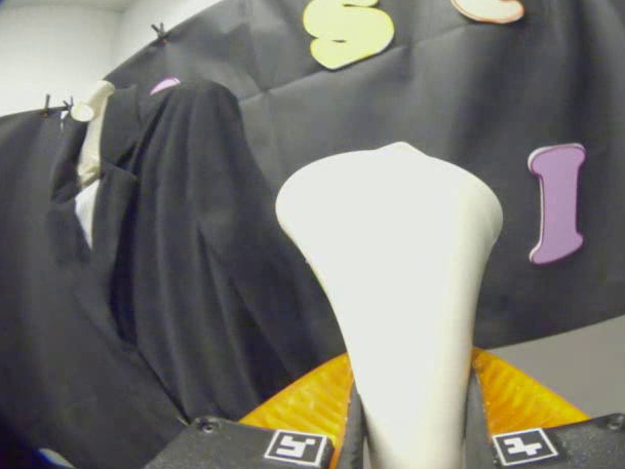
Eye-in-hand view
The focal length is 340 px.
Can the camera see the black garment right now? (yes/no)
Yes

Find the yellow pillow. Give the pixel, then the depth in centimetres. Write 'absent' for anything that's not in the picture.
absent

